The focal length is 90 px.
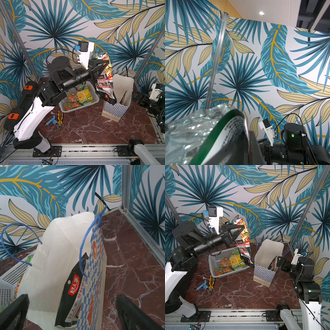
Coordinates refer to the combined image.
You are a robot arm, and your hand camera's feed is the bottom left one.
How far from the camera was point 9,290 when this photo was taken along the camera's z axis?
556 millimetres

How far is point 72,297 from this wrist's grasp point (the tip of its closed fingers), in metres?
0.152

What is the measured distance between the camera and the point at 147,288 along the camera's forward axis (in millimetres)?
392

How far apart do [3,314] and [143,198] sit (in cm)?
60.5

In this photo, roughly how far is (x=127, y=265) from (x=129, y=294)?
114 millimetres

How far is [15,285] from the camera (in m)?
0.576

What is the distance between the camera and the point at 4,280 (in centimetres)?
53.6

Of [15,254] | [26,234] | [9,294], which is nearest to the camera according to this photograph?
[9,294]

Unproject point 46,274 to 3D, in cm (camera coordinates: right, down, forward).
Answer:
(-13.3, 9.2, 32.4)

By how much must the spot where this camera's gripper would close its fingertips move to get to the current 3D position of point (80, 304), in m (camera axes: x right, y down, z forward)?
(0.004, 0.092, 0.155)

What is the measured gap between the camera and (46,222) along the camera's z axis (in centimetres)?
63.4

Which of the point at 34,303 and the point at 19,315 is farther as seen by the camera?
the point at 34,303

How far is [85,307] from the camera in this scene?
7.44 inches

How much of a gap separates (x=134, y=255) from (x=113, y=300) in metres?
0.210

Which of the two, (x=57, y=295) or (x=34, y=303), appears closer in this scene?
(x=34, y=303)

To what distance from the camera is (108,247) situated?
527mm

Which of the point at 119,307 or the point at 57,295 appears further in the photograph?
the point at 57,295

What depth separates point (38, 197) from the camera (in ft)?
1.668

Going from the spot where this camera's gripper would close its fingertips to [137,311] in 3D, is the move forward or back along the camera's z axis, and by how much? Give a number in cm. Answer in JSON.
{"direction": "back", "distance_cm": 2.1}

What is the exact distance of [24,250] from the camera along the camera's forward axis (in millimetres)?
743

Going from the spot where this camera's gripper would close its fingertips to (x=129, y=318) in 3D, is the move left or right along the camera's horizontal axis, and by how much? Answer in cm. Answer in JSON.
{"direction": "right", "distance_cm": 4.8}

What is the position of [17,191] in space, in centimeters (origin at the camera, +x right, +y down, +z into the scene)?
(-35.6, -28.4, 45.8)

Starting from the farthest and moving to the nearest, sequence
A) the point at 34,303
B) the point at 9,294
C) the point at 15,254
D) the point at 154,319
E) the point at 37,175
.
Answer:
the point at 15,254 > the point at 9,294 > the point at 37,175 > the point at 154,319 > the point at 34,303

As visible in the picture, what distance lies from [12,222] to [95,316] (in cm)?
68.6

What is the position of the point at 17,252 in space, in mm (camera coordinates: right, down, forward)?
(-593, 45, 783)

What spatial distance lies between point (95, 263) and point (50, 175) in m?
0.471

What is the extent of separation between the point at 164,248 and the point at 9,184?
81.2 centimetres
